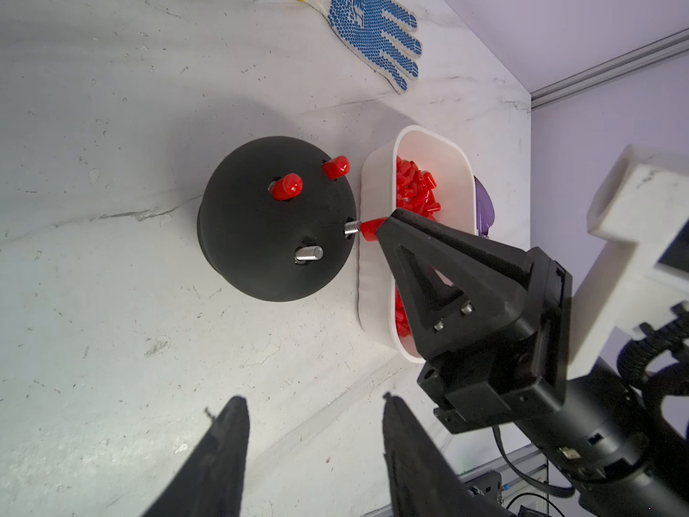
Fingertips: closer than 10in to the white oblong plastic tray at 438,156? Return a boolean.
false
